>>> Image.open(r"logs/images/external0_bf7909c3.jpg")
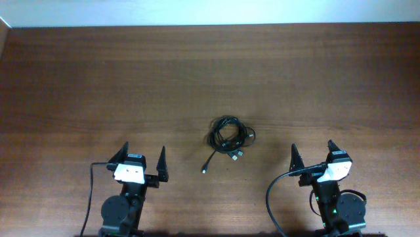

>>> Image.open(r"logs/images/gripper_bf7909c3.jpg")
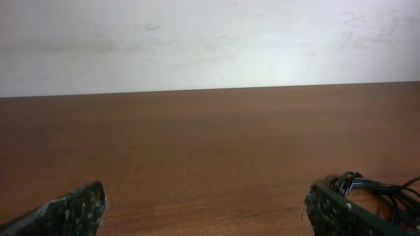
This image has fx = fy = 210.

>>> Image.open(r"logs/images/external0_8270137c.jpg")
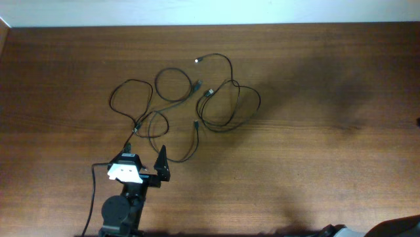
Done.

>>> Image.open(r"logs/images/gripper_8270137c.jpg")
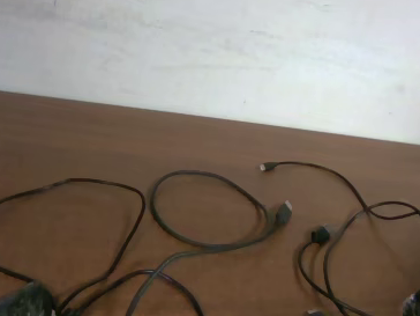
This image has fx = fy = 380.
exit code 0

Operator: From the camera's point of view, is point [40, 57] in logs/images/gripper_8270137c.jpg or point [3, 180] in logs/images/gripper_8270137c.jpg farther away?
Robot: point [40, 57] in logs/images/gripper_8270137c.jpg
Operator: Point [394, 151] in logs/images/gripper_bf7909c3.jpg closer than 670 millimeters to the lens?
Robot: yes
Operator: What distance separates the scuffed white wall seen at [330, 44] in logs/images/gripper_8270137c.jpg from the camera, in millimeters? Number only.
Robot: 587
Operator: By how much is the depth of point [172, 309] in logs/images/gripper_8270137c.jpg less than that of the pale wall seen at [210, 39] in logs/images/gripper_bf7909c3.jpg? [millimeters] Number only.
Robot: 276
